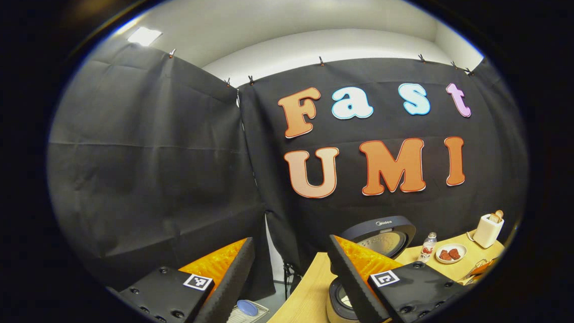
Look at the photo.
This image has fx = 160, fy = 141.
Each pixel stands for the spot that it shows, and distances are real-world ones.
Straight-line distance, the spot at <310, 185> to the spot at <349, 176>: 10.0 in.
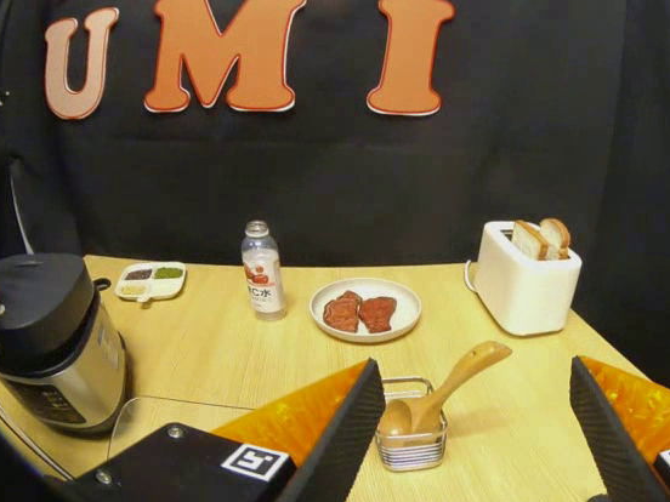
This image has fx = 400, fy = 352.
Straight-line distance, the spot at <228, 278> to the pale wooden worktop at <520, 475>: 27.1 in.
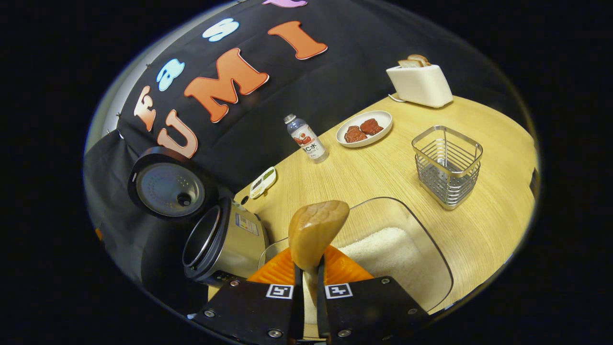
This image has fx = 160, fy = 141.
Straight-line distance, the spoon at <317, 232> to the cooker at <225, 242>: 8.1 in.
